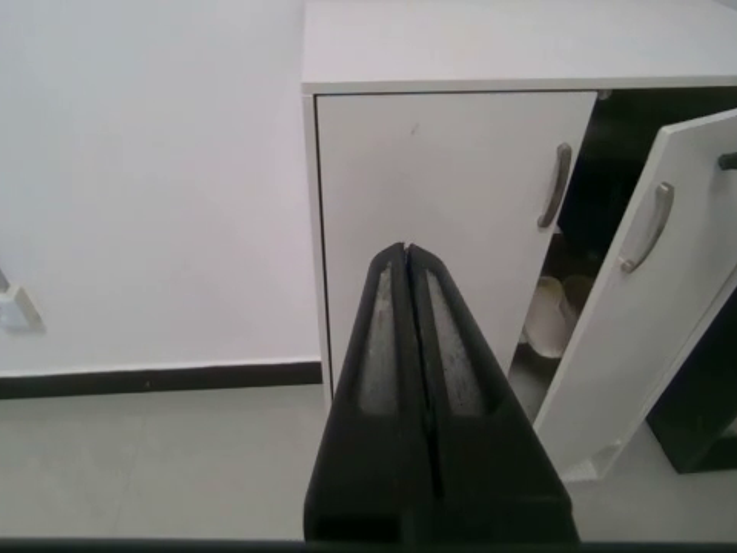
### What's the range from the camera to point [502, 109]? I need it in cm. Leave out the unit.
43.2

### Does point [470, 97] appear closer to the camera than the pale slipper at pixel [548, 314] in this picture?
Yep

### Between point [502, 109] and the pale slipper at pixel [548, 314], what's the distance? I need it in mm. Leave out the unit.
437

